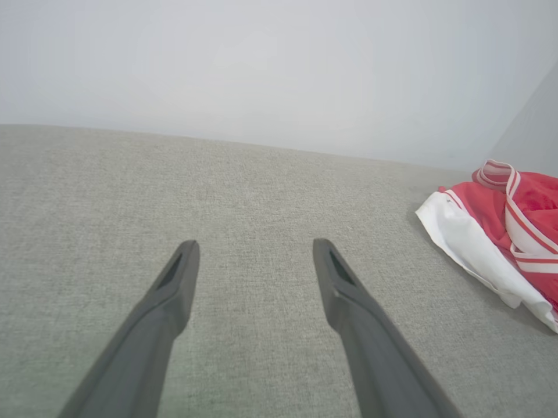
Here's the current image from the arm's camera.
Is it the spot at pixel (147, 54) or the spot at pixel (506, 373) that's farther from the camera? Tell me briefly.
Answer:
The spot at pixel (147, 54).
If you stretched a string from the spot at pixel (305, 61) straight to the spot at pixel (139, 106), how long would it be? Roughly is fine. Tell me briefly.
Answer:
Around 30 centimetres.
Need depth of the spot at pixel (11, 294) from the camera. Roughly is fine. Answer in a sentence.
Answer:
Its depth is about 16 centimetres.
